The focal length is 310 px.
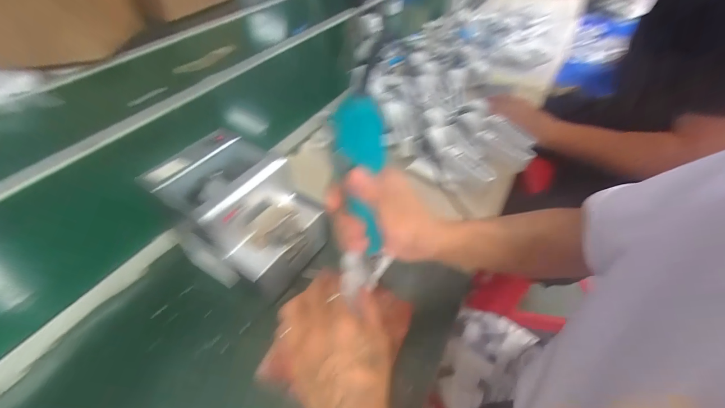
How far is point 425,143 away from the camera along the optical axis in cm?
60.4

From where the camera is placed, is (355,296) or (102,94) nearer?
(355,296)

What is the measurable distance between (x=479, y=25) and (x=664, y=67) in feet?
1.614

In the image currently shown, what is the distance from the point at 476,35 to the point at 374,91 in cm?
44.1

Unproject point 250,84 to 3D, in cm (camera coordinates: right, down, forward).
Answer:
(-42.7, -45.5, 119.9)

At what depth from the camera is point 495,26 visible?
1042 millimetres

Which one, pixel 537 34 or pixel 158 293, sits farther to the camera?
pixel 537 34

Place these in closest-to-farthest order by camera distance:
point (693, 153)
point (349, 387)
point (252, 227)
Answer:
point (349, 387) < point (252, 227) < point (693, 153)

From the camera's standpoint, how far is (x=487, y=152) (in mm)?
612

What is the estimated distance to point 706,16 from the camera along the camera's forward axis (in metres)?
0.693

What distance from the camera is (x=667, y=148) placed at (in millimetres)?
499

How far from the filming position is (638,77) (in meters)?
0.782

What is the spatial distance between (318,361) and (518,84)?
2.911 feet

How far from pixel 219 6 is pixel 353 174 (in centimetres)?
173.7

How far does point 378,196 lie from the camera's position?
28.5cm

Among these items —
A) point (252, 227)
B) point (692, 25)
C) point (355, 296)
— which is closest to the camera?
point (355, 296)

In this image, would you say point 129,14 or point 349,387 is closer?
point 349,387

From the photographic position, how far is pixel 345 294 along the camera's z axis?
34.0 centimetres

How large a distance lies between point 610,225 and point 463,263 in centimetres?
15.4

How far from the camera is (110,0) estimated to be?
1.002m

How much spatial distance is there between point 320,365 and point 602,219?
12.97 inches

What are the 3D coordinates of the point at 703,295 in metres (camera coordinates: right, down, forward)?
(0.242, 0.065, 0.223)

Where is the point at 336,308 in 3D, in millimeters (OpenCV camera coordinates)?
(-26, 103, 308)
